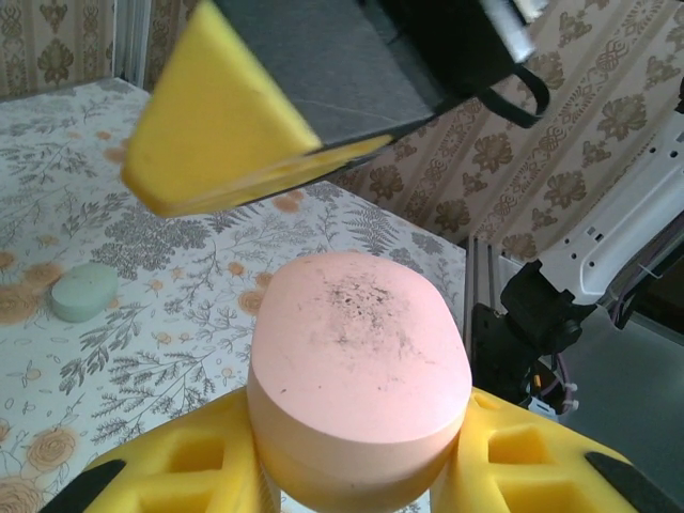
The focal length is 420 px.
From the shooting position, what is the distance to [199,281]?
45.7 centimetres

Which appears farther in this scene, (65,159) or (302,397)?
(65,159)

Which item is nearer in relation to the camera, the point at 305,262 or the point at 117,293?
the point at 305,262

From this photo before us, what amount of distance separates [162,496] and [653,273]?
2.604 ft

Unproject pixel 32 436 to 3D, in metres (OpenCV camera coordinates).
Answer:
(-0.221, 0.126, 0.290)

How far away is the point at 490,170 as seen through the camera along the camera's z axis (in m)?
0.727

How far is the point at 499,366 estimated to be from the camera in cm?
51.0

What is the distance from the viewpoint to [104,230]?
46.0 centimetres

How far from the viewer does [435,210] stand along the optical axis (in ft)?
2.592

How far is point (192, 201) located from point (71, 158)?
1.827ft

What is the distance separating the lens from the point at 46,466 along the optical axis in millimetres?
281

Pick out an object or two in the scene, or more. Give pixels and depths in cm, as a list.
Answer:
- pink oval charging case (357, 364): 6.6 cm
- pale green oval case (84, 291): 36.3 cm

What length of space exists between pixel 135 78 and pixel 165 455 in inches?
35.70

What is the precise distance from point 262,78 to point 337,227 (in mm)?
567

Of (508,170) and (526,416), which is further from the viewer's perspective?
(508,170)

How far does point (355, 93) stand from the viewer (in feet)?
0.295

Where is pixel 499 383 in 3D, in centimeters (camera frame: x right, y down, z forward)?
(18.5, 15.1, 49.8)

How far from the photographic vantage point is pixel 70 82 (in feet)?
2.285
